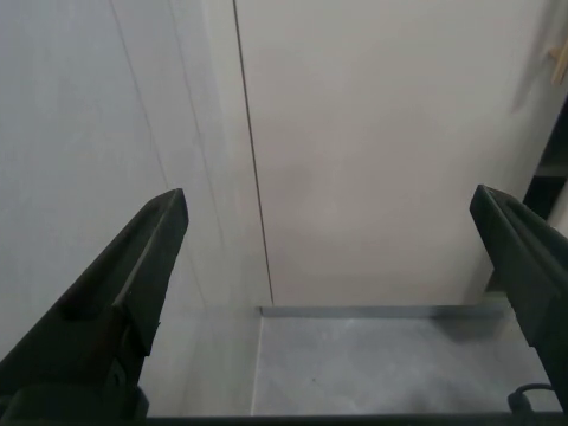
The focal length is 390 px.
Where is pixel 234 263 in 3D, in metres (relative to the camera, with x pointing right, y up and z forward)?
(-0.068, -0.071, 0.542)

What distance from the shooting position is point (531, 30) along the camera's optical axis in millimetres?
396

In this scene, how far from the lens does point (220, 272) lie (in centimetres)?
46.7

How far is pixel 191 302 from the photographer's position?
36.1 centimetres

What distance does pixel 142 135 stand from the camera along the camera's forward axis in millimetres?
254

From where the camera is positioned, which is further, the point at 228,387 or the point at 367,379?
the point at 367,379

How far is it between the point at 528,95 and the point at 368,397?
0.559m

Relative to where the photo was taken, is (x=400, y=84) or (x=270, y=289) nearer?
(x=400, y=84)

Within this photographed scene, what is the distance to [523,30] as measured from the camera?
39.5 cm

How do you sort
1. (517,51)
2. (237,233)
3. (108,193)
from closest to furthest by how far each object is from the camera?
(108,193) < (517,51) < (237,233)

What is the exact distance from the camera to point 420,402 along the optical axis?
2.231 ft

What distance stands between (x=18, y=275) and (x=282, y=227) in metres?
0.445

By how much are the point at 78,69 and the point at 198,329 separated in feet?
0.882

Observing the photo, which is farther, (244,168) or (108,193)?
(244,168)

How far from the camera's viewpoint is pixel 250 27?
0.400 metres

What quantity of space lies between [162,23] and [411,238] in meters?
0.461

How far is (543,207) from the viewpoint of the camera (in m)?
0.565

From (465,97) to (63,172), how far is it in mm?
431

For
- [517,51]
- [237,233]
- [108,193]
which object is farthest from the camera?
[237,233]

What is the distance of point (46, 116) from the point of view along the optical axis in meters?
0.167

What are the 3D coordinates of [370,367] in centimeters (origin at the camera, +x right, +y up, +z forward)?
(16.9, -29.9, 73.0)

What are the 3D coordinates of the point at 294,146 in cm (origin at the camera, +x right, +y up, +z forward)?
(1.3, 8.5, 49.2)

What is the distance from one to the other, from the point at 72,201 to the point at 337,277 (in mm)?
524
